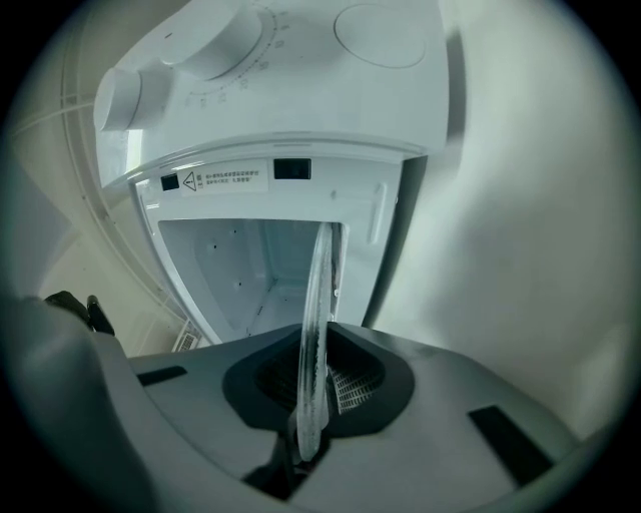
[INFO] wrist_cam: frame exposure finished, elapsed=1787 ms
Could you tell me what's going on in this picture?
A gripper holds a clear, thin plate edge-on in front of a white microwave-like appliance with dials and an empty-looking cavity.
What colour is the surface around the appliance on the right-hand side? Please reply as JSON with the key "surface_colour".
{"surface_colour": "white"}
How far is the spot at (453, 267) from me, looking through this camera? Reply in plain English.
The camera's distance to the spot at (453, 267) comes out to 67 millimetres.
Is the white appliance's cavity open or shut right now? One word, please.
Open
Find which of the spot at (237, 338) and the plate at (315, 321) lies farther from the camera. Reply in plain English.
Comparing the spot at (237, 338) with the plate at (315, 321), the object at greater depth is the spot at (237, 338).
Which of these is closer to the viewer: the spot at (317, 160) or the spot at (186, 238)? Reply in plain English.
Looking at the spot at (317, 160) and the spot at (186, 238), what sits nearer the lens is the spot at (317, 160).
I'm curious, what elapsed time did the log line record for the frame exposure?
The log line recorded an elapsed time of 1787 ms.
